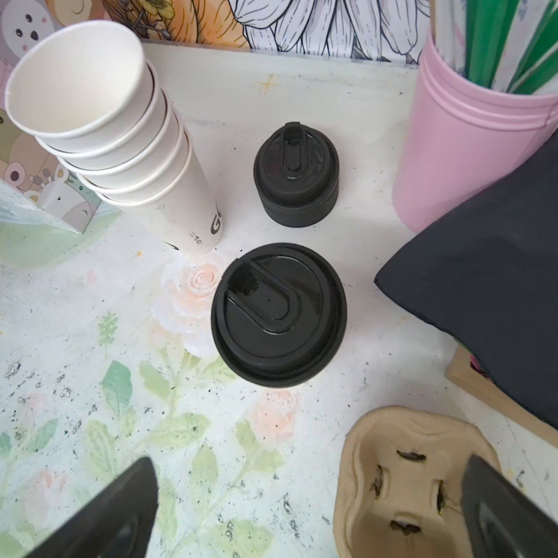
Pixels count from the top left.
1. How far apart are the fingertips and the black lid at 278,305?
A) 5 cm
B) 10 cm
B)
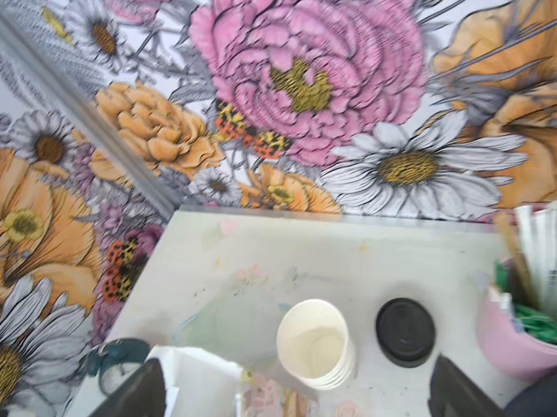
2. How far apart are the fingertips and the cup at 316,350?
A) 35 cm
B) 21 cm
A)
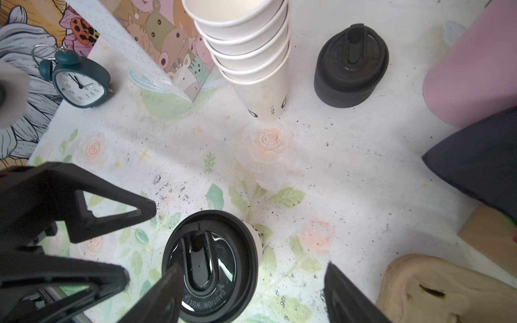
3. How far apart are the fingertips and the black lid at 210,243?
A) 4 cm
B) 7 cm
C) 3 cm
B)
